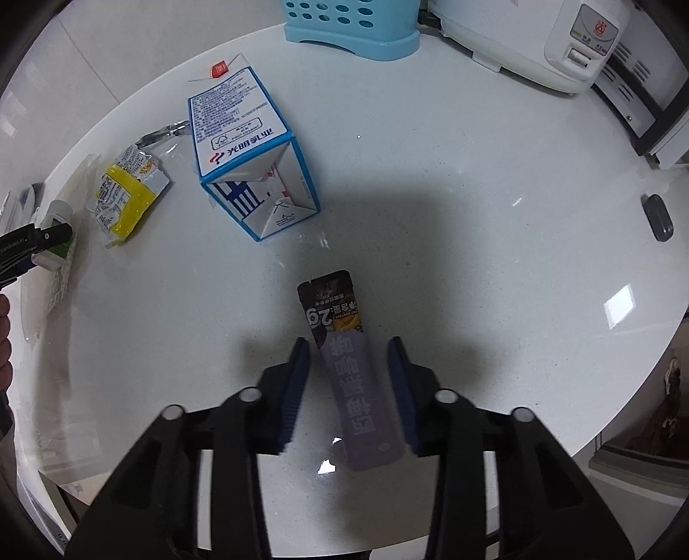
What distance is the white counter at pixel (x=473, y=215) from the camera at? 14.6 cm
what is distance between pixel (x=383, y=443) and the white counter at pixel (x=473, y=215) 13.8 cm
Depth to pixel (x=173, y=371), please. 13.1 cm
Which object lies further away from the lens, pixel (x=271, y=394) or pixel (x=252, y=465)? pixel (x=271, y=394)
